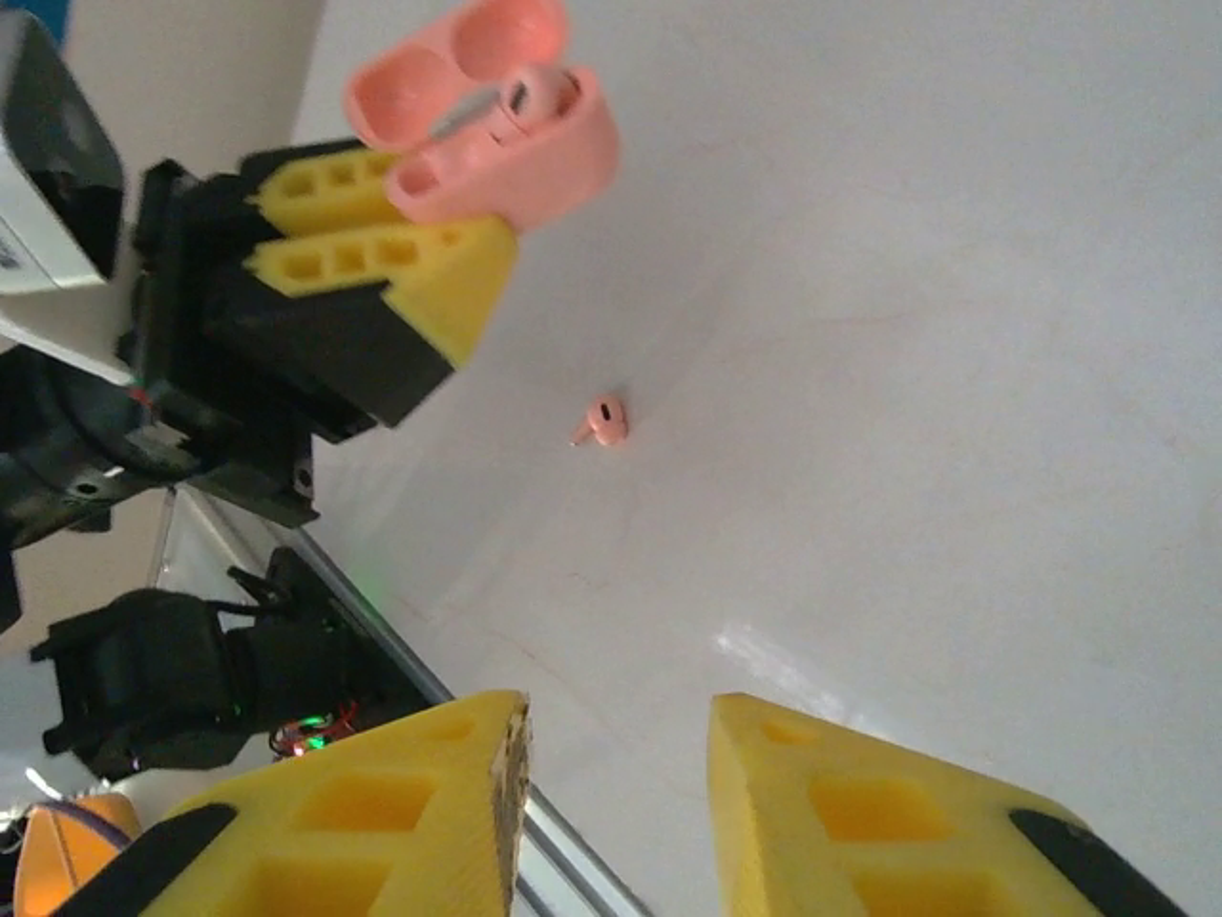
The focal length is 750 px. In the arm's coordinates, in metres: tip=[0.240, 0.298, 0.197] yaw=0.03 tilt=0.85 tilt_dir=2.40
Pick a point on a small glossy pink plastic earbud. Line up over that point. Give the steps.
Small glossy pink plastic earbud: at (604, 421)
Spot straight below the gripper: (988, 605)
Gap right in the picture ≈ -0.148 m
Gap up in the picture ≈ 0.069 m
Picture right, in the arm's axes = (cos(yaw), sin(yaw)) = (cos(0.03), sin(0.03)) = (1.000, 0.030)
Picture up, in the arm's axes = (-sin(yaw), cos(yaw)) = (-0.030, 1.000)
Move = gap right * picture right + gap up * picture up = -0.148 * (1.000, 0.030) + 0.069 * (-0.030, 1.000) = (-0.150, 0.065) m
Goal = tip + move = (0.240, 0.298) + (-0.150, 0.065) = (0.090, 0.363) m
Length of the move = sqrt((-0.150)^2 + 0.065^2) = 0.163 m
Lined up already (within 0.02 m)? 0.163 >= 0.02, so no
